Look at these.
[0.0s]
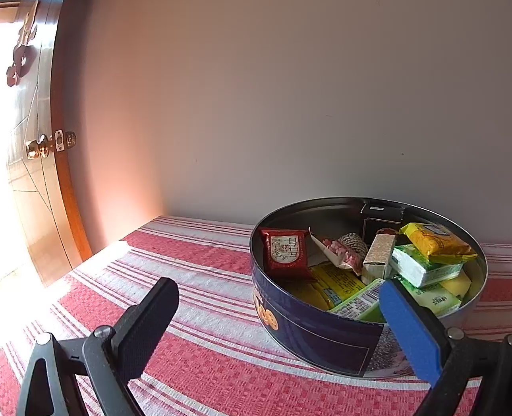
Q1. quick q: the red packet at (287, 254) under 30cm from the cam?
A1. yes

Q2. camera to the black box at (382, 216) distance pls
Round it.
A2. 29cm

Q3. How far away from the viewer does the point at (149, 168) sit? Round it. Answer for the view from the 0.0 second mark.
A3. 47cm

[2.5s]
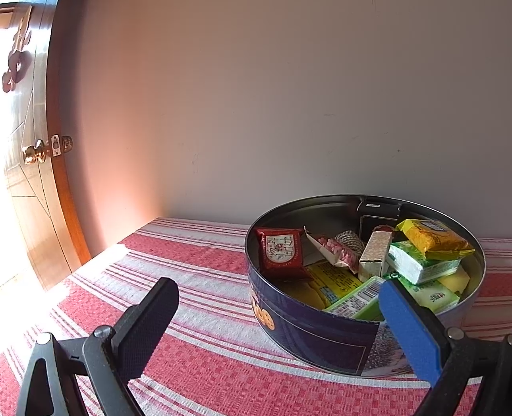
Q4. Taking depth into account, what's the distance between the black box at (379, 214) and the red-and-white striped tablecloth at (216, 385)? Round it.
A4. 27cm

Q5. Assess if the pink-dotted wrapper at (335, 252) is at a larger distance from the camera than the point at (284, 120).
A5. no

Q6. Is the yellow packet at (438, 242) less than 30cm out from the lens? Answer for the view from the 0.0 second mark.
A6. yes

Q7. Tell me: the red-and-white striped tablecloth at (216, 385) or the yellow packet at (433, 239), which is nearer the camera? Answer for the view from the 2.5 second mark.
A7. the red-and-white striped tablecloth

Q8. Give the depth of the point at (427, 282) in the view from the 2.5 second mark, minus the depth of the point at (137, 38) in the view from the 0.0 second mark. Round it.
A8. -20cm

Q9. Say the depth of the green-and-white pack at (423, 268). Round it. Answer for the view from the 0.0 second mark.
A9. 17cm

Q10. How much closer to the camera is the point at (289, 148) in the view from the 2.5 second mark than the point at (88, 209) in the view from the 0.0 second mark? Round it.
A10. 30cm

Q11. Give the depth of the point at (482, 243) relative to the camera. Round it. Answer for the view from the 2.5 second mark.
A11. 23cm

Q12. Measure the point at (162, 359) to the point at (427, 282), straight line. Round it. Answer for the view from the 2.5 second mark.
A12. 24cm

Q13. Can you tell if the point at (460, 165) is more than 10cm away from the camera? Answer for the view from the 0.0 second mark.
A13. yes

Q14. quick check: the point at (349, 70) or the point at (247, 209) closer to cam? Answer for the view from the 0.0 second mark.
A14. the point at (349, 70)

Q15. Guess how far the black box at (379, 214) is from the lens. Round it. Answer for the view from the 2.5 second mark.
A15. 30cm

